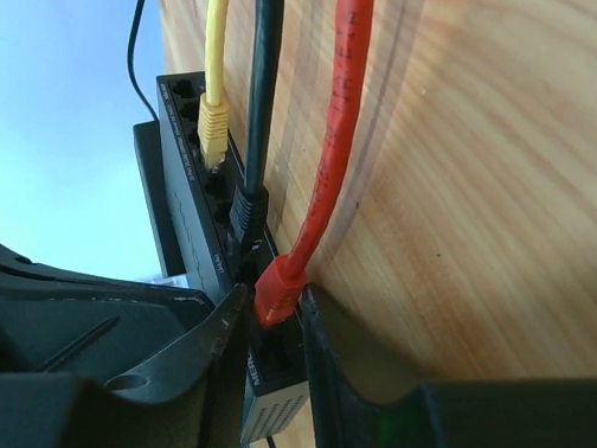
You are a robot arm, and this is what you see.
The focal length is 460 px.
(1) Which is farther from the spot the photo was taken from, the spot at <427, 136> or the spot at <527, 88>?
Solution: the spot at <427, 136>
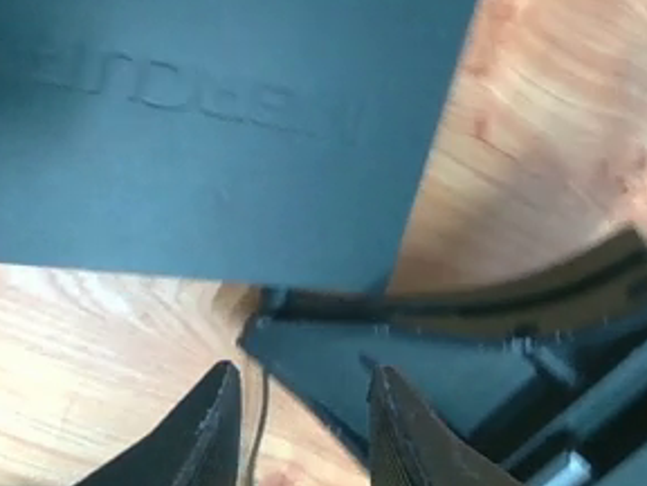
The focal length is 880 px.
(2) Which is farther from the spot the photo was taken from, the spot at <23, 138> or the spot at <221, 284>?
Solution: the spot at <221, 284>
